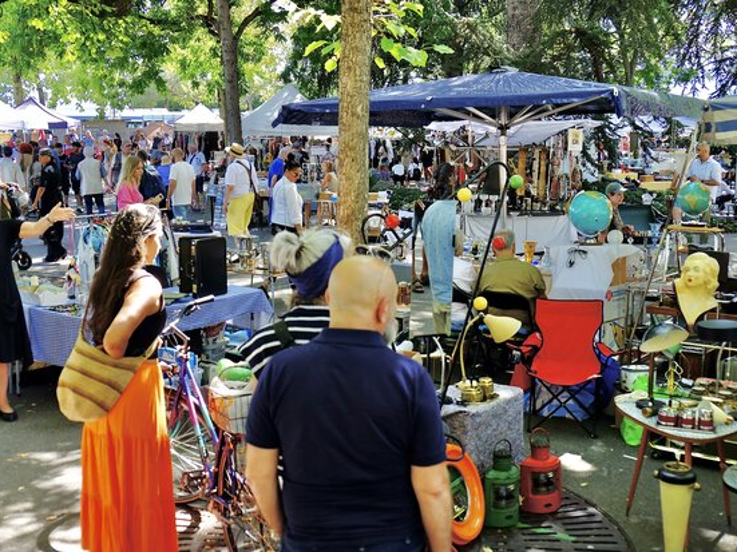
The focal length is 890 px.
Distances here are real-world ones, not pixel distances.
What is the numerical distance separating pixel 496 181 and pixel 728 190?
1809cm

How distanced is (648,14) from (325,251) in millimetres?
15064

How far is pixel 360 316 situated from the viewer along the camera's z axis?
2.37 metres

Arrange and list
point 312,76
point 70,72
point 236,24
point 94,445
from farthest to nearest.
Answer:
point 70,72 → point 236,24 → point 312,76 → point 94,445

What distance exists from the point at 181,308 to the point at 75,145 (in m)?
20.7

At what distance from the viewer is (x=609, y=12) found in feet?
59.7

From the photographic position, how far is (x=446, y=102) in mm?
8649

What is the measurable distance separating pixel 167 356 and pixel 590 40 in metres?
14.9

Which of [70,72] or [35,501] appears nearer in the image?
[35,501]

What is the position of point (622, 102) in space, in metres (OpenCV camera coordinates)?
(2.43, -1.67, 8.49)

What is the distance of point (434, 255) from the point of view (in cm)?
746

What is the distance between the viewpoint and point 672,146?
2630 cm

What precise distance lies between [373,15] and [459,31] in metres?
13.4

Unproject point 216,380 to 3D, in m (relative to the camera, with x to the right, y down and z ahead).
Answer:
(-0.77, 0.53, 4.50)

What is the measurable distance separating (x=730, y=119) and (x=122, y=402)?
19.1 ft

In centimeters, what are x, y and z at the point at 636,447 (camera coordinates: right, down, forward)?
(180, 115, 596)

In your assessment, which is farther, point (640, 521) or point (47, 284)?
point (47, 284)

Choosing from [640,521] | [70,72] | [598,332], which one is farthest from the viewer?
[70,72]

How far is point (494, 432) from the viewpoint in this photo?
4954 millimetres

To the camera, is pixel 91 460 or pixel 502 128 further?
pixel 502 128

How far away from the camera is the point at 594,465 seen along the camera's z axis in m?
5.65

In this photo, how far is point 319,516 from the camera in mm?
2328

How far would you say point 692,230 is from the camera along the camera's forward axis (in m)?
8.08
